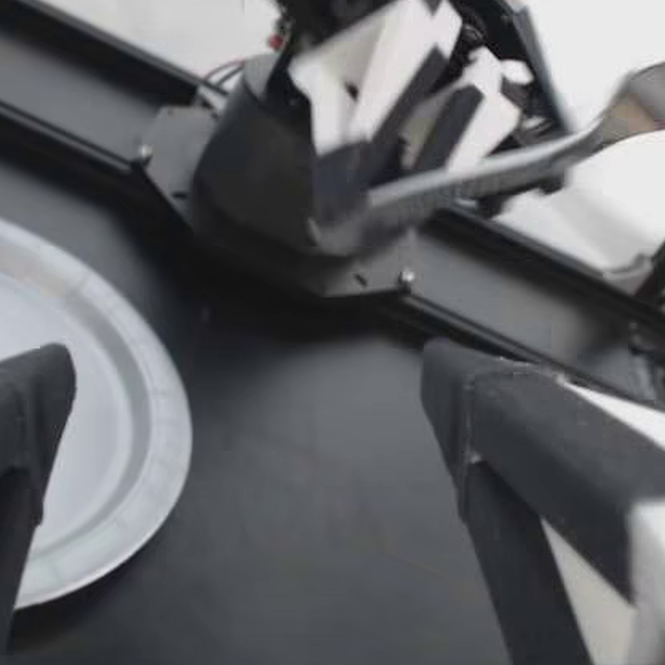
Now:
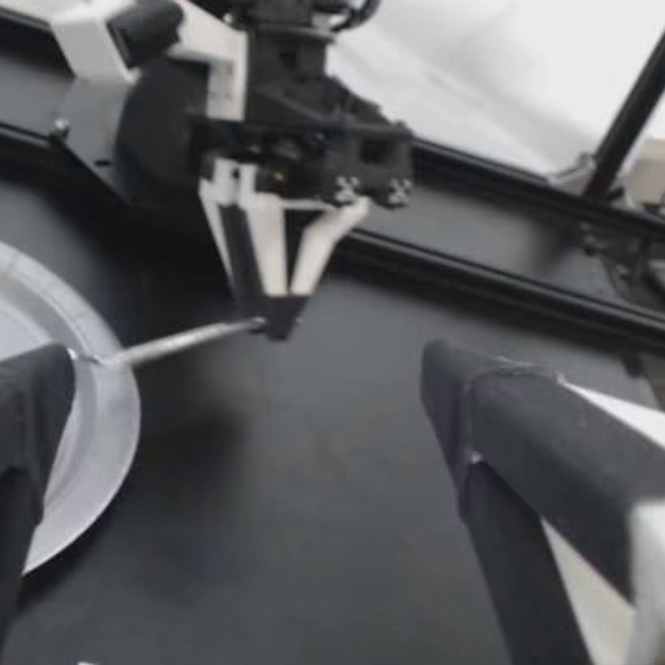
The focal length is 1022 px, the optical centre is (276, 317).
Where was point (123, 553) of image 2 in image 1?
[159, 586]
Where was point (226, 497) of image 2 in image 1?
[263, 545]
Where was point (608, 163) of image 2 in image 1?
[664, 267]
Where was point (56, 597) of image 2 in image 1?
[91, 619]
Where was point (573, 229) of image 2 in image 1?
[620, 326]
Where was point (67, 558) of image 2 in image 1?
[109, 586]
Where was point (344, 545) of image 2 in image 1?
[371, 610]
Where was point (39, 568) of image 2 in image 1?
[77, 591]
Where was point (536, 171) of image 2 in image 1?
[592, 264]
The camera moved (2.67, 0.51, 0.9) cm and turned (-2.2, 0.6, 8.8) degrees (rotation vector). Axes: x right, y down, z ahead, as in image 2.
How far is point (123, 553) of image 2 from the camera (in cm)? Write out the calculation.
Same point in image 1: (159, 586)
Lens distortion: small
Corrected for the turn = (159, 586) rotated by (2.2, -0.6, -8.8) degrees = (189, 560)
Disparity in x = 189 - 123 = 66 px
Pixels from centre = 189 - 276 = -87 px
Depth = (focal length * move right - pixels from centre * move ahead) / disparity = (1022 * 2.67 - (-87) * 0.9) / 66 = (2728.74 - (-78.3)) / 66 = 2807.04 / 66 = 42.5 cm
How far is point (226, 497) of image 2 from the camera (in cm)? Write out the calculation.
Same point in image 1: (263, 545)
Lens distortion: small
Corrected for the turn = (263, 545) rotated by (2.2, -0.6, -8.8) degrees = (284, 504)
Disparity in x = 284 - 226 = 58 px
Pixels from centre = 284 - 276 = 8 px
Depth = (focal length * move right - pixels from centre * move ahead) / disparity = (1022 * 2.67 - 8 * 0.9) / 58 = (2728.74 - 7.2) / 58 = 2721.54 / 58 = 46.9 cm
